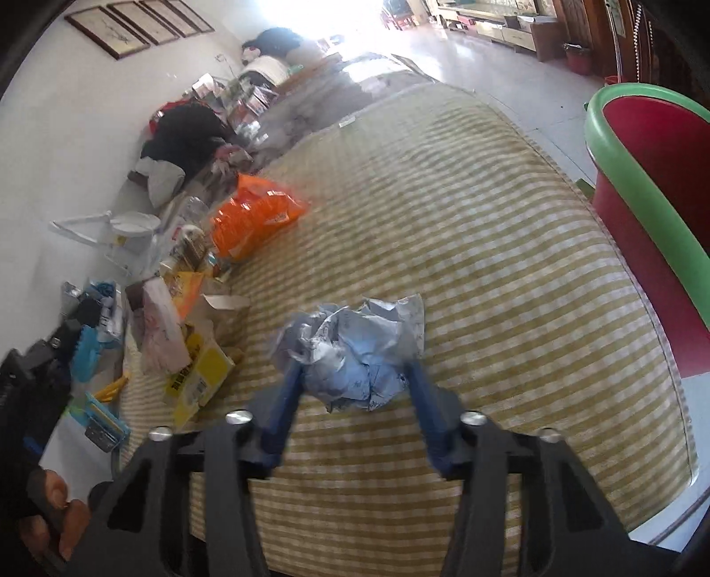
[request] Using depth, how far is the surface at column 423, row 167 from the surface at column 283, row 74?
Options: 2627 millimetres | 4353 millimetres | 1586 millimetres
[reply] 2627 millimetres
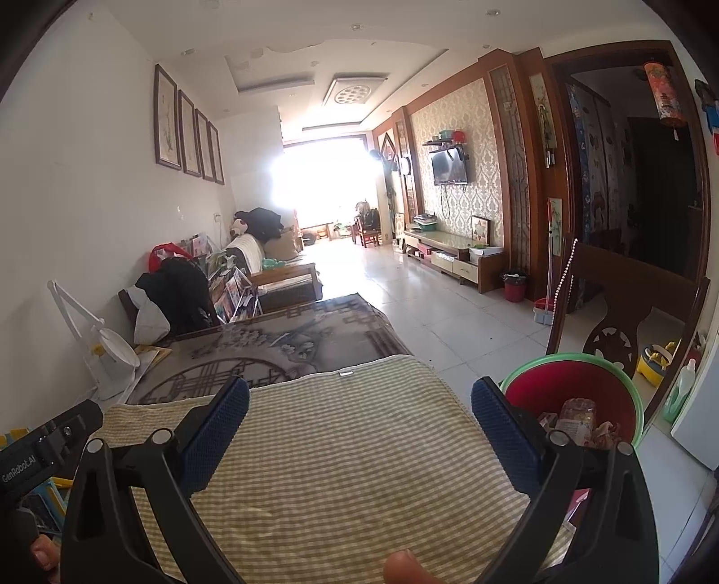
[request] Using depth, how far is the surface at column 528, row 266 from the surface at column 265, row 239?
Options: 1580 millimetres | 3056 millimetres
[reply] 3056 millimetres
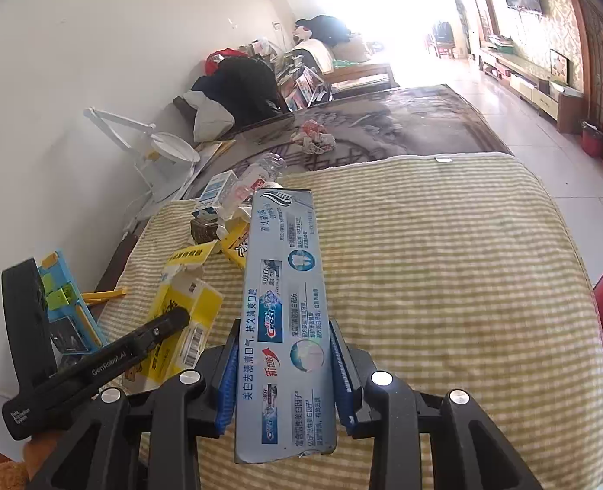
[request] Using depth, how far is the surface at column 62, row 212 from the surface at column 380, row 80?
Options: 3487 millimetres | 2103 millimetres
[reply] 2103 millimetres
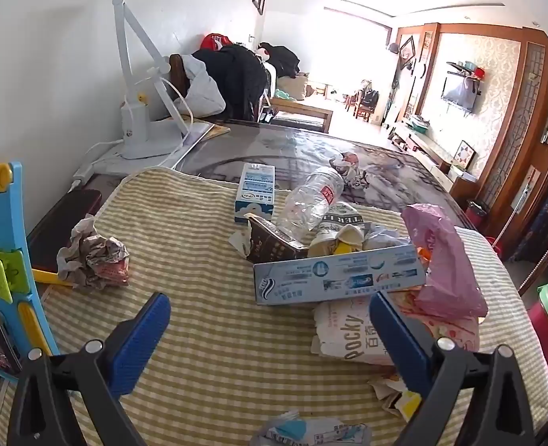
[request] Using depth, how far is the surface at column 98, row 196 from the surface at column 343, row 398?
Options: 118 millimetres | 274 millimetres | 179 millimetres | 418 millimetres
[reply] 418 millimetres
